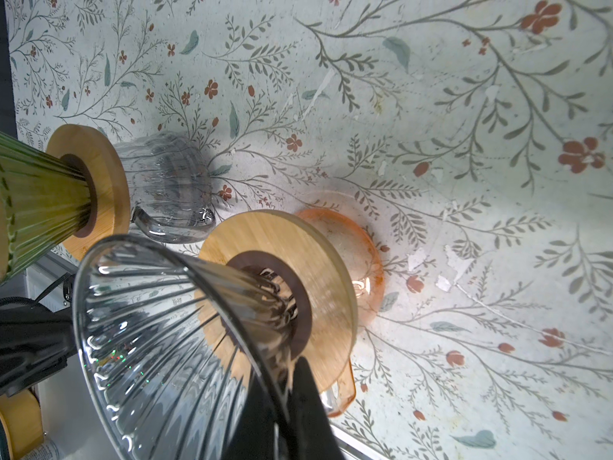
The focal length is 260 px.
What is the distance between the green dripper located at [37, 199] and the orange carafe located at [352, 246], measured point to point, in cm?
It comes to 20.8 cm.

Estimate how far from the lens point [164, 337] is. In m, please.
The camera is 0.128 m from point [164, 337].

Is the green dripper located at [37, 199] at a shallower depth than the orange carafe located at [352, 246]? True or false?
true

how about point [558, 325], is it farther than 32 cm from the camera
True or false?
false

